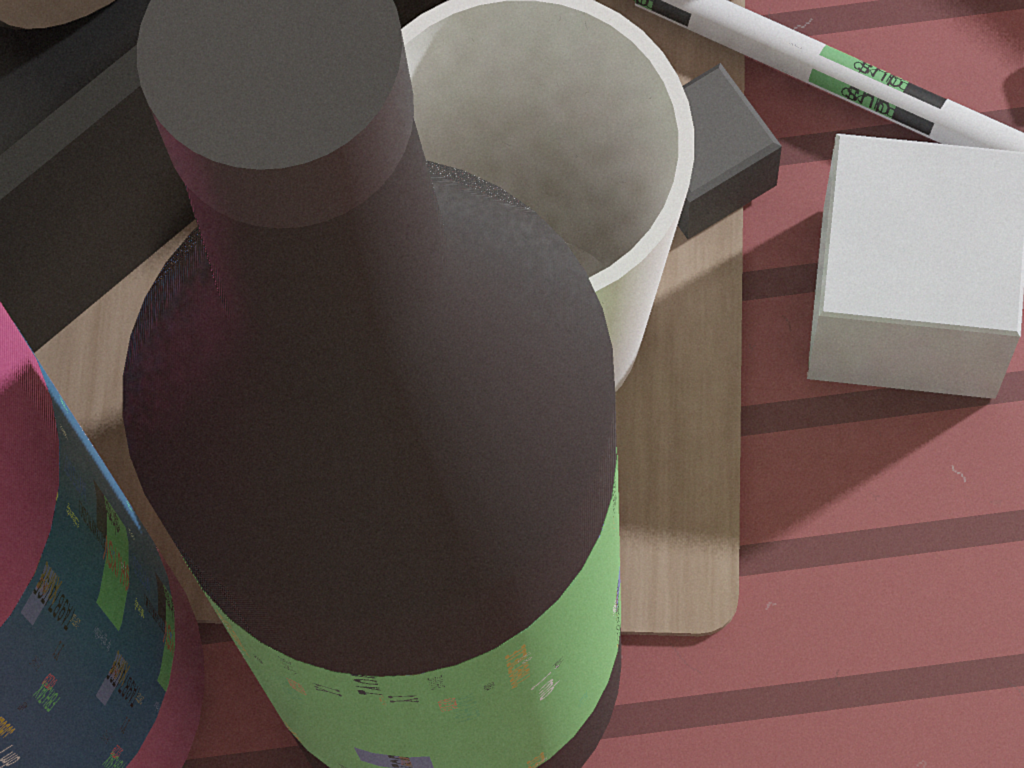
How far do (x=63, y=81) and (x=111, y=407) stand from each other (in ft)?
0.28

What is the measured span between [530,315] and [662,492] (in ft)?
0.71

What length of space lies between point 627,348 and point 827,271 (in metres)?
0.05

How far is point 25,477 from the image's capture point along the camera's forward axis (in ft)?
1.35

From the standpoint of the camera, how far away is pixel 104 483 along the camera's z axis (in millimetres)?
481

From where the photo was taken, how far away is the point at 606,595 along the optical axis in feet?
1.56

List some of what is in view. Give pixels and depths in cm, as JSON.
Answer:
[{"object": "block", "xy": [919, 267], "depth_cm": 56.3}, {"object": "cube", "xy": [725, 152], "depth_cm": 59.0}]

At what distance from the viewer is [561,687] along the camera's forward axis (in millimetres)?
486

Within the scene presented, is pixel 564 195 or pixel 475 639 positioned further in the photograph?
pixel 564 195

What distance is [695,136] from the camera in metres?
0.59

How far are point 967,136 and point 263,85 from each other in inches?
13.35

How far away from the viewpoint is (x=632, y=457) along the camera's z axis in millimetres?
594

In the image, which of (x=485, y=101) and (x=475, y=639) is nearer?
(x=475, y=639)

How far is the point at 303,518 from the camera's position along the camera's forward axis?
14.80 inches

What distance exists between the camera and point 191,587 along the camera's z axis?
58.9 cm

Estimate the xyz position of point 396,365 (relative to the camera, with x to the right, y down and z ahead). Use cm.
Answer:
(-1.6, -0.2, 35.4)

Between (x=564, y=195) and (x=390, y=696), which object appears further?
(x=564, y=195)

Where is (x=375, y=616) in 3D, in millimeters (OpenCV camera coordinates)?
(-20, 35, 392)
